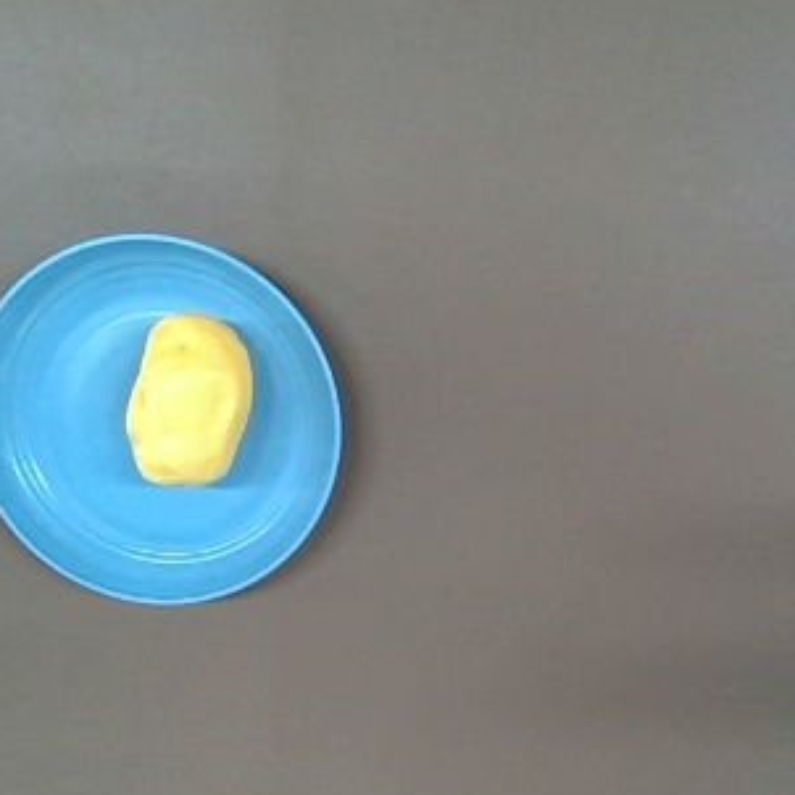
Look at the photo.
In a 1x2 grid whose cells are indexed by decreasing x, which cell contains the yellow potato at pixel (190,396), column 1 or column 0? Column 1.
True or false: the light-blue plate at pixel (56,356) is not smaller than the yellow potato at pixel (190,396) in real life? True.
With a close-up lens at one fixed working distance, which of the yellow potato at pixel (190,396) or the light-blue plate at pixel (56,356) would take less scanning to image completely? The yellow potato.
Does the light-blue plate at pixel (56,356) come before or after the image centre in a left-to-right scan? Before.
